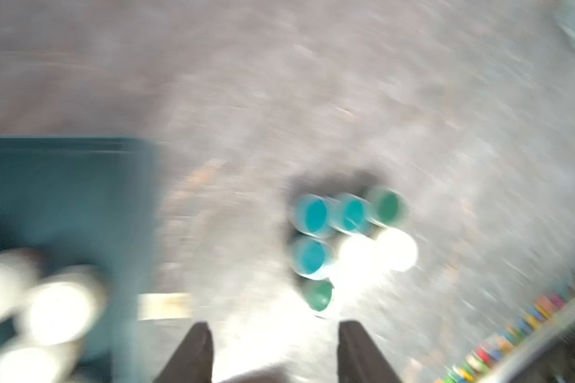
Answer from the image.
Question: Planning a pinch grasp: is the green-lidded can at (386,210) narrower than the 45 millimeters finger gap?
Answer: Yes

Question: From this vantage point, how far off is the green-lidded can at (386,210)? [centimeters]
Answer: 28.1

